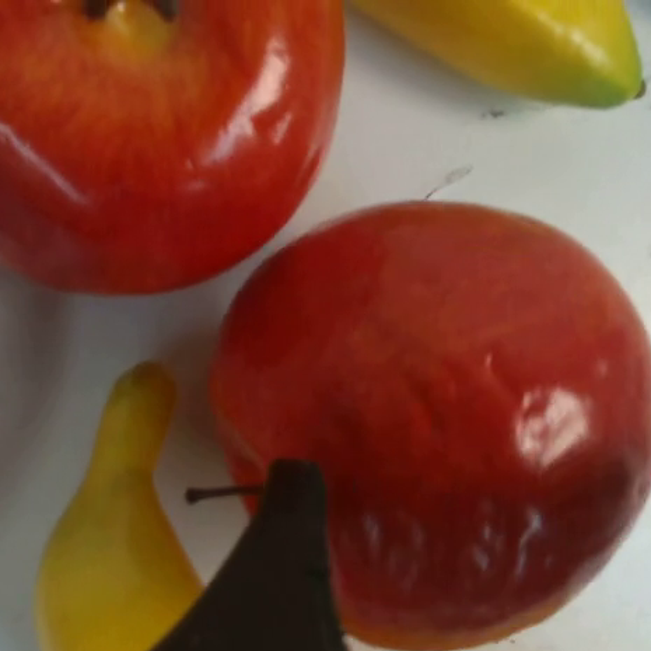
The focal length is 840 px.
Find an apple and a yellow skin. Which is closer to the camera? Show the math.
Apple: pixel (445, 353), depth ≈ 12.4 cm
Yellow skin: pixel (118, 581), depth ≈ 16.7 cm
Compare the depths: 12.4 < 16.7
Closer: apple
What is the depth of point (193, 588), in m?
0.174
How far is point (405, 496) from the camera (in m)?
0.123
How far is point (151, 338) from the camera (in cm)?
19.7
